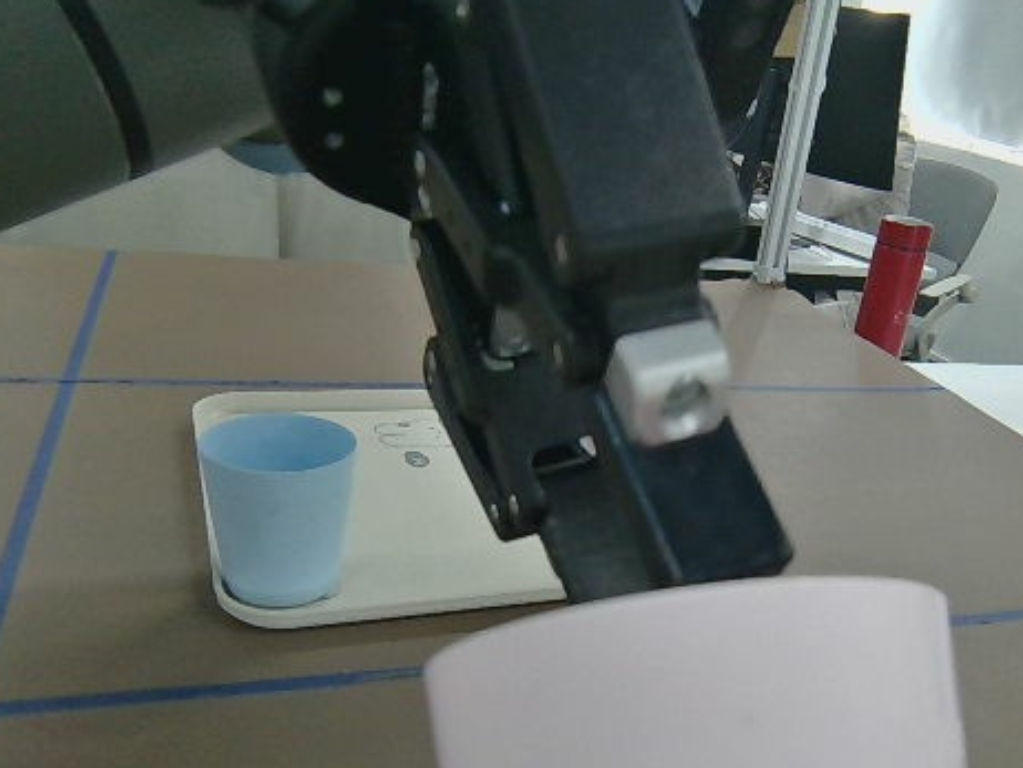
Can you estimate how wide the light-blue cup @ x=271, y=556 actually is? I'd say 6.6cm.
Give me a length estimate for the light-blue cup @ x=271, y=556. It's 10.1cm long.
